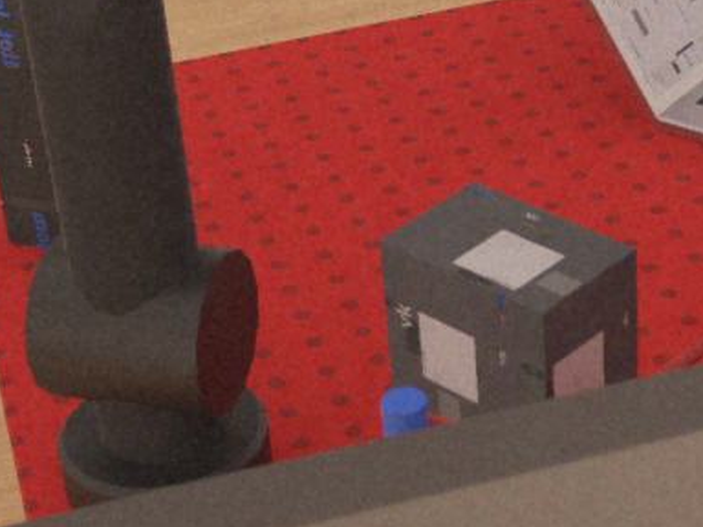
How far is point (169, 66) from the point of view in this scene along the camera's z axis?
0.925 meters

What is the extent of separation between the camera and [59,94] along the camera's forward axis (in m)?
0.905

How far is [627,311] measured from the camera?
0.919 meters

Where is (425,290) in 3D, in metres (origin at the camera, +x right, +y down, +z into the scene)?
(0.034, 0.012, 0.923)

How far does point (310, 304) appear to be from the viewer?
118.9 centimetres

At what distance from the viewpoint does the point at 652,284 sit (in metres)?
1.178

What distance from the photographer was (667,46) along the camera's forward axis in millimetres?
1345

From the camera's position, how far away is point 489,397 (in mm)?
924

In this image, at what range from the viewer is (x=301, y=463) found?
379 mm

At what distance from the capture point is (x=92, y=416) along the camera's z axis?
105.4 centimetres
